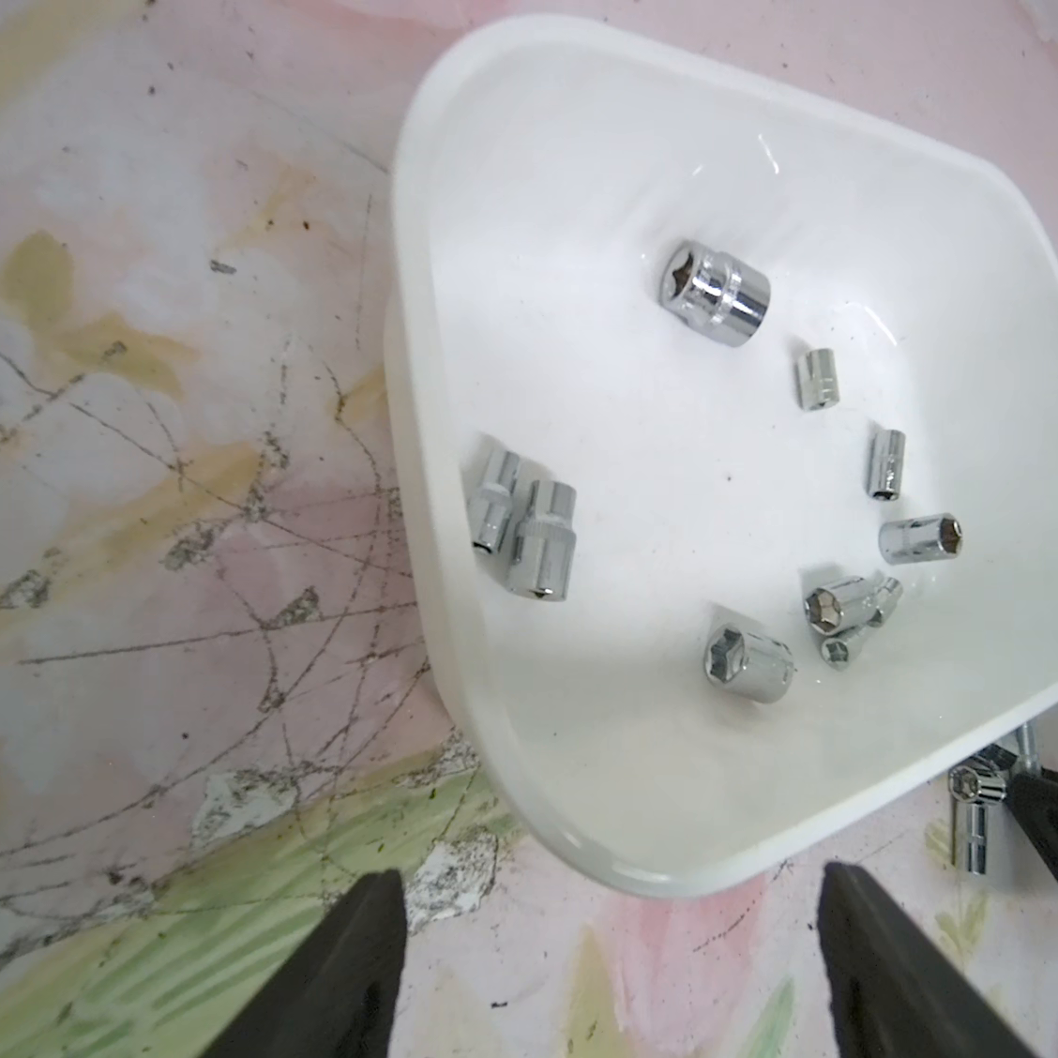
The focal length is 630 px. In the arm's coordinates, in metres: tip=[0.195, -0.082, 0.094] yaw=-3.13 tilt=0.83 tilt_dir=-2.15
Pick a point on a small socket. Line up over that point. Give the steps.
Small socket: pixel (889, 443)
Spot straight below the gripper: (570, 882)
Offset right in the picture ≈ 0.171 m
Offset up in the picture ≈ 0.121 m
Picture right, in the arm's axes = (cos(yaw), sin(yaw)) = (cos(-3.13), sin(-3.13)) = (-1.000, -0.012)
Picture up, in the arm's axes = (-sin(yaw), cos(yaw)) = (0.012, -1.000)
Move = offset right * picture right + offset up * picture up = 0.171 * (-1.000, -0.012) + 0.121 * (0.012, -1.000) = (-0.170, -0.123) m
Target = tip + move = (0.195, -0.082) + (-0.170, -0.123) = (0.025, -0.205) m
Length of the move = sqrt((-0.170)^2 + (-0.123)^2) = 0.210 m
Lined up before the move (within 0.02 m)? 0.210 >= 0.02, so no
